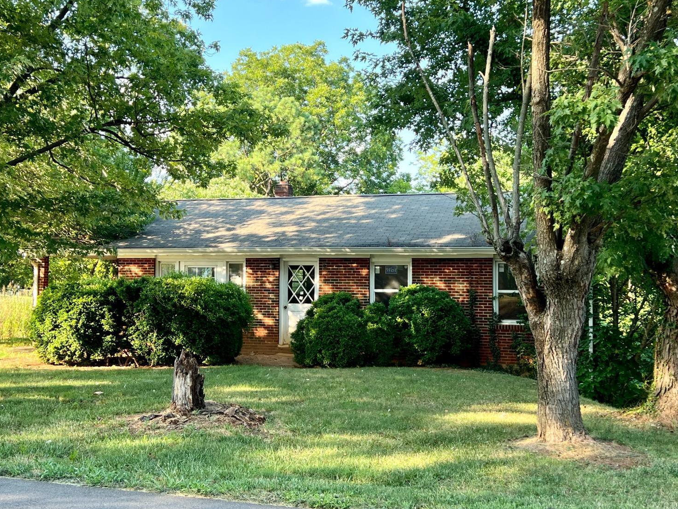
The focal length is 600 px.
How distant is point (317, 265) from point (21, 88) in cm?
767

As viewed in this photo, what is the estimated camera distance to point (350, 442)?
22.0 feet

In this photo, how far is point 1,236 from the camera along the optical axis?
31.3 feet

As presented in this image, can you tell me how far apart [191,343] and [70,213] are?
3943 mm

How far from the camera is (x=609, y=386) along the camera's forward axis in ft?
34.9

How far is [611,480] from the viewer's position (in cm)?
548

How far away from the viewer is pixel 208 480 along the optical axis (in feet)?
17.1

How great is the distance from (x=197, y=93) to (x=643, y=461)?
1181cm

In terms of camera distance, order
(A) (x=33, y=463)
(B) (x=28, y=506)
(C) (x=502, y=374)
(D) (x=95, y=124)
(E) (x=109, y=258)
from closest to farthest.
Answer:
(B) (x=28, y=506)
(A) (x=33, y=463)
(D) (x=95, y=124)
(C) (x=502, y=374)
(E) (x=109, y=258)

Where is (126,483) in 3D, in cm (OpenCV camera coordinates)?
(-183, 197, 514)

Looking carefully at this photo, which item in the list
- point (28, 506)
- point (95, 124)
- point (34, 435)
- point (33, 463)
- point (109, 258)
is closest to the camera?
point (28, 506)

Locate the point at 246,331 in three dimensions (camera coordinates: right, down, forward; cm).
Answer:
(-226, 189, 1458)

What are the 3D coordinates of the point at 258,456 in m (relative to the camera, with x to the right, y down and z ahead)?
(-0.81, 2.04, 6.04)

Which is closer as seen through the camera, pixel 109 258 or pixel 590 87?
pixel 590 87

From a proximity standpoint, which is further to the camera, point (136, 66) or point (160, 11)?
point (160, 11)

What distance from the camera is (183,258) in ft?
53.5

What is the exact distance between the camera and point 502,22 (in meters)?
9.11

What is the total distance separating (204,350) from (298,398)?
14.1 ft

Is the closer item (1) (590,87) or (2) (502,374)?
(1) (590,87)

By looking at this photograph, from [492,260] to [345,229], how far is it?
400 centimetres

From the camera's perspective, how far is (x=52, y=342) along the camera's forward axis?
43.4 ft

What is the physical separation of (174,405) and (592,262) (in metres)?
5.36

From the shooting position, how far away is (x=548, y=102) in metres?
6.74
